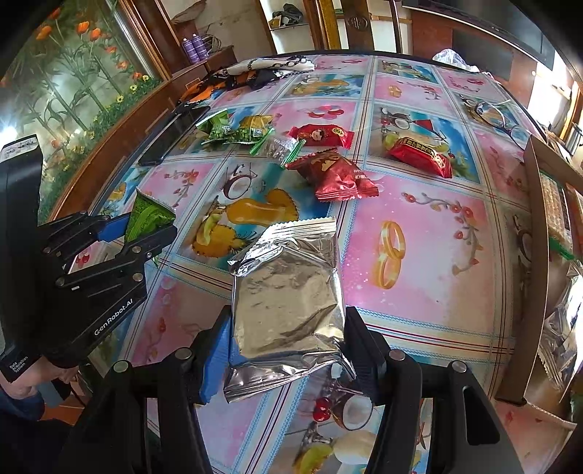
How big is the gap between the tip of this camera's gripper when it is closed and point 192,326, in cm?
8.6

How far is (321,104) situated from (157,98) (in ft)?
4.021

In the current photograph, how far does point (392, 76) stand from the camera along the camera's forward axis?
29.1 centimetres

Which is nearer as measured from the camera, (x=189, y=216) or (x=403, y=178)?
(x=403, y=178)

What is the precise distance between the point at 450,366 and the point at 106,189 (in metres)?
0.514

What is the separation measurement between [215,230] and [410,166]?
0.651 ft

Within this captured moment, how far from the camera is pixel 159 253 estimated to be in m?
0.155

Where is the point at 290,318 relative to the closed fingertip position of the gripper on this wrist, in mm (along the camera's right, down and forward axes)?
(0, -4, -24)

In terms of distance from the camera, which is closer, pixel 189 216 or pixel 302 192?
pixel 302 192

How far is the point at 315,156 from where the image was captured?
0.582 feet

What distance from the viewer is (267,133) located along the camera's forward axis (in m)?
0.221

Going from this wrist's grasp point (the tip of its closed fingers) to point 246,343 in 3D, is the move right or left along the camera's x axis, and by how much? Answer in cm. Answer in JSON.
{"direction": "left", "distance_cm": 2.1}

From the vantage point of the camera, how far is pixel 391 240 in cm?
15.6

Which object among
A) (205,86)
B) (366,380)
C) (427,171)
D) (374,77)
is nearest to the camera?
(366,380)

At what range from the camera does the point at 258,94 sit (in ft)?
1.102

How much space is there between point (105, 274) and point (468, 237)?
26.4cm

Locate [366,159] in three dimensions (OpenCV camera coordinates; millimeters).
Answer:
(77, -91, 198)

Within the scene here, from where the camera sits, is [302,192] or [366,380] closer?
[366,380]

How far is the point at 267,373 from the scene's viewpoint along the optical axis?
93 millimetres

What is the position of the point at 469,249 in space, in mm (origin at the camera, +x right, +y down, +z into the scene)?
(146, -2, 135)

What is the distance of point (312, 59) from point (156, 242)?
555 mm

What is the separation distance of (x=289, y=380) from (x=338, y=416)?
56 millimetres

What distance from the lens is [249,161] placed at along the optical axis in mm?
235

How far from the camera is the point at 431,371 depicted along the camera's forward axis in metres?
0.065

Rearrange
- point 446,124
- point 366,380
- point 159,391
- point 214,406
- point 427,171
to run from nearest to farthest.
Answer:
point 159,391, point 366,380, point 214,406, point 427,171, point 446,124

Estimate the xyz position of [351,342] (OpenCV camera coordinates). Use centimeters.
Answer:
(3.0, 4.3, 9.6)

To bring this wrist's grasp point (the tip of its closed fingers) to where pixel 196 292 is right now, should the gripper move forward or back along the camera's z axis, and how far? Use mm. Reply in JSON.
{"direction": "forward", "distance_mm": 44}
